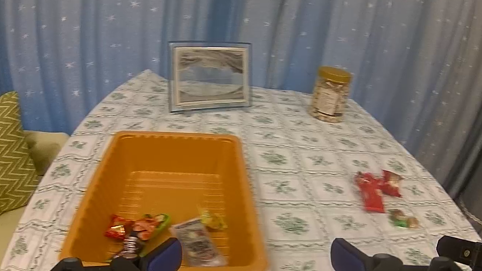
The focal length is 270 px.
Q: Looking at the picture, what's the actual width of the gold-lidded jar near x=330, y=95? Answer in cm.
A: Roughly 9.5 centimetres
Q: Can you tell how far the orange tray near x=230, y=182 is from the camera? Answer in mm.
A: Roughly 408 millimetres
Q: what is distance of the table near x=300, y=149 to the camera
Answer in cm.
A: Roughly 58.3 centimetres
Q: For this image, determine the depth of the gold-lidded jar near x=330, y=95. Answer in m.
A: Roughly 0.695 metres
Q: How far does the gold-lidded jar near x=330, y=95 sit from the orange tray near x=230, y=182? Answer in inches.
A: Roughly 17.2 inches
